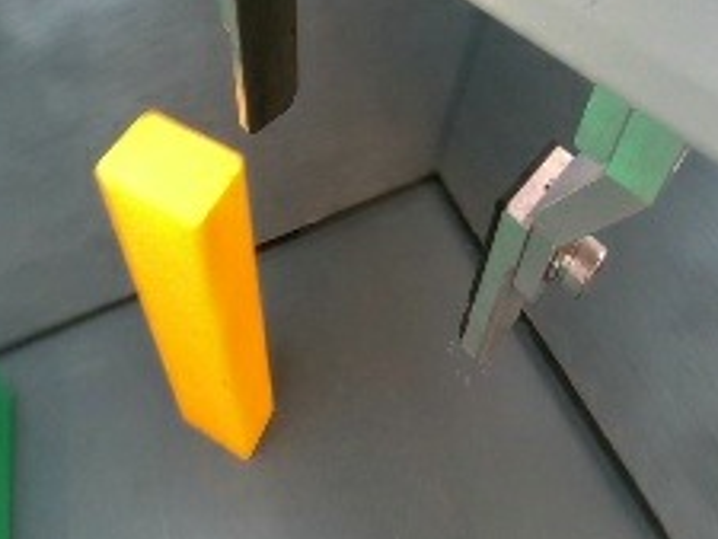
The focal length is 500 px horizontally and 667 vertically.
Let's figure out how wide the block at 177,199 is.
About 6 centimeters

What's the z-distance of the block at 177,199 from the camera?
About 18 centimeters

